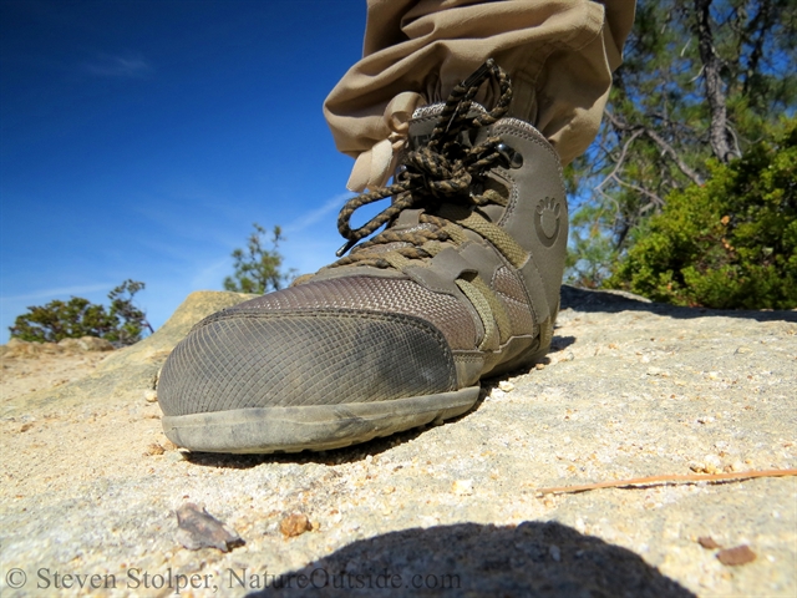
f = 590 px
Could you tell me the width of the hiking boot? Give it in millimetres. 101 millimeters
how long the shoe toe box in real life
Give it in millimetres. 109 millimeters
